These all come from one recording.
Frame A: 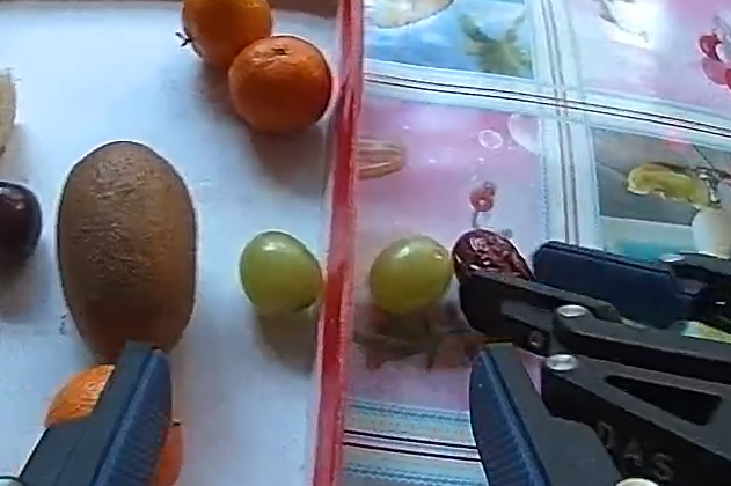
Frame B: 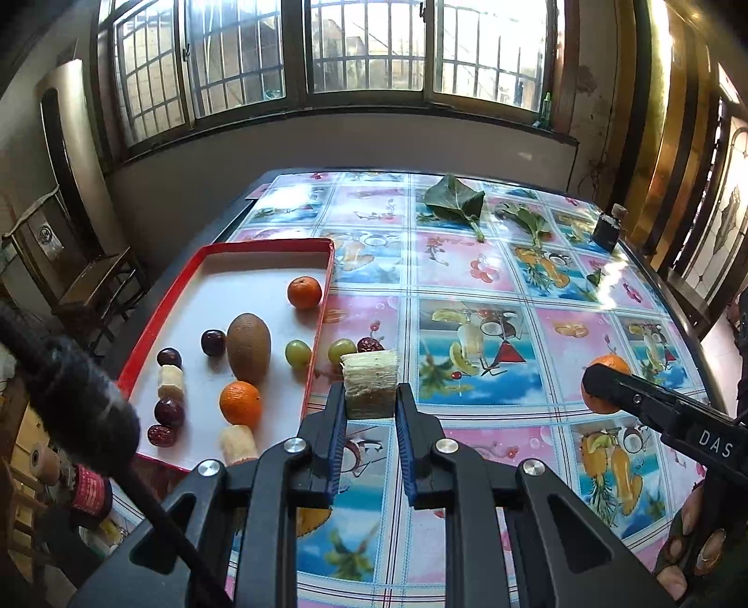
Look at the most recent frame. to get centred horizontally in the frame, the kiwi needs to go right.
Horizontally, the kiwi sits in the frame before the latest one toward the left.
